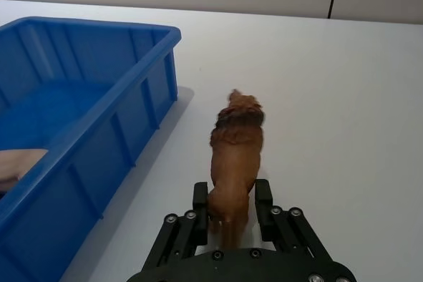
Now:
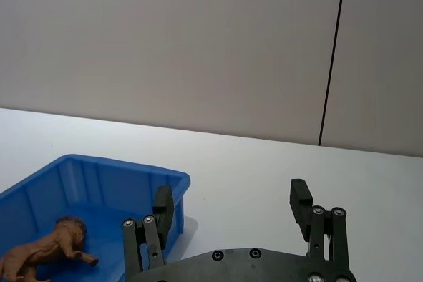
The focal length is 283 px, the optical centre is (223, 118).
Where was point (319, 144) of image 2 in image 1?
[329, 17]
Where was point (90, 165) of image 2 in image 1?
[57, 28]
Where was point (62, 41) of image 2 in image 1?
out of view
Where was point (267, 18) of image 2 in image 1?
out of view
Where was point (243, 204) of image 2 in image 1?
[244, 73]
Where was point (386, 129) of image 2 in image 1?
out of view
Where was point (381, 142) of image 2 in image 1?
[400, 11]
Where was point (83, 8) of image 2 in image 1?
out of view
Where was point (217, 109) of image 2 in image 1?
out of view
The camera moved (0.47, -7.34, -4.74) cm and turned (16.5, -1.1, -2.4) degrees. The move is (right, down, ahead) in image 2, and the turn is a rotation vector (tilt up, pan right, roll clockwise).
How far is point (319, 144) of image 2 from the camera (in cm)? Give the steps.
In image 1: (329, 17)
Lens distortion: small
Without the rotation = (329, 17) rotated by (-16.5, 1.1, 2.4) degrees = (332, 106)
Disparity in y = 106 - 144 = -38 px
Pixels from centre = 106 - 118 = -12 px
Depth = (focal length × move down - pixels from centre × move ahead) / disparity = (283 × (-7.34) - (-12) × (-4.74)) / (-38) = (-2077.22 - 56.88) / (-38) = -2134.1 / (-38) = 56.2 cm
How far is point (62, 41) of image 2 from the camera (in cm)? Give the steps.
In image 1: out of view, so can't triangulate
Depth by eye ≈ 59.8 cm
